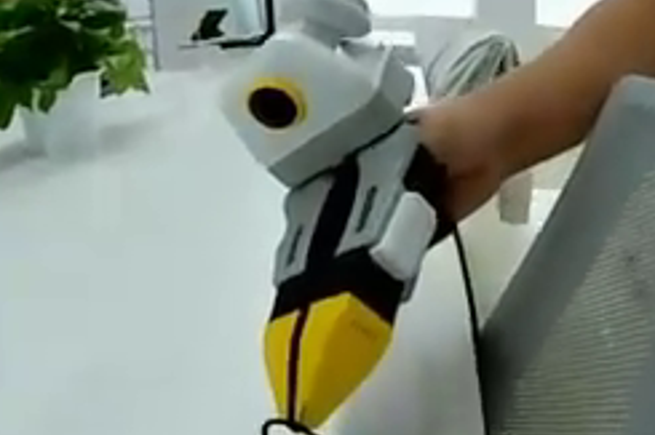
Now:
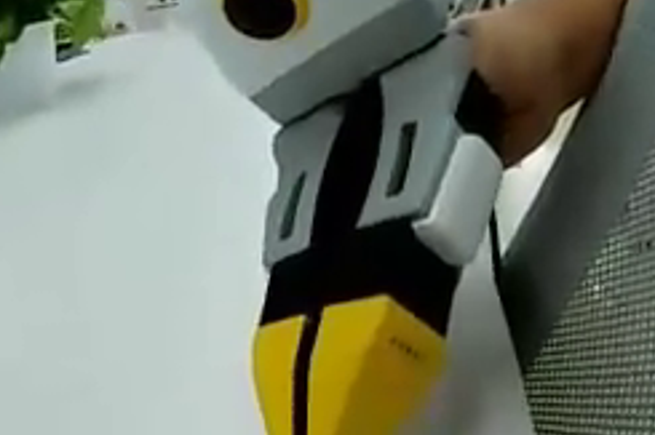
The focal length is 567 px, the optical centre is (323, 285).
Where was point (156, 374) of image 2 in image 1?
[223, 403]
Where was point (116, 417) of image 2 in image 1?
[195, 433]
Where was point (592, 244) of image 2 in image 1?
[550, 317]
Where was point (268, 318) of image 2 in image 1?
moved
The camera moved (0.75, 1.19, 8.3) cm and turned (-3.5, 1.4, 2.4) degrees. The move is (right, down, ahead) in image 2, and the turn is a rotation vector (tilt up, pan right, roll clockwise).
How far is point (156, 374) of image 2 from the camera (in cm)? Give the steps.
In image 1: (223, 403)
Lens distortion: too large to triangulate
Depth ≈ 21.5 cm
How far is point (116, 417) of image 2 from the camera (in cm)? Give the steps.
In image 1: (195, 433)
Lens distortion: too large to triangulate
Depth ≈ 19.4 cm
